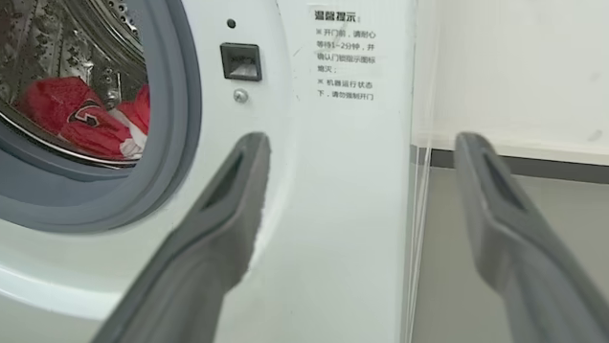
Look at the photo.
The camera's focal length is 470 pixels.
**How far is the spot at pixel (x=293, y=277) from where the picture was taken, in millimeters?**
The depth is 340 millimeters.

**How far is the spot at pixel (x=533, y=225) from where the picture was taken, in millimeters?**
The depth is 80 millimeters.

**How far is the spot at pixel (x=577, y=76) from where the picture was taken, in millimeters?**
The depth is 754 millimeters.

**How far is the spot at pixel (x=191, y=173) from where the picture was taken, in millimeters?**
The depth is 339 millimeters.

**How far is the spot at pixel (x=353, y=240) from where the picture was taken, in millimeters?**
The depth is 303 millimeters.

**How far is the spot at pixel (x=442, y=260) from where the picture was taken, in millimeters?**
The depth is 775 millimeters.

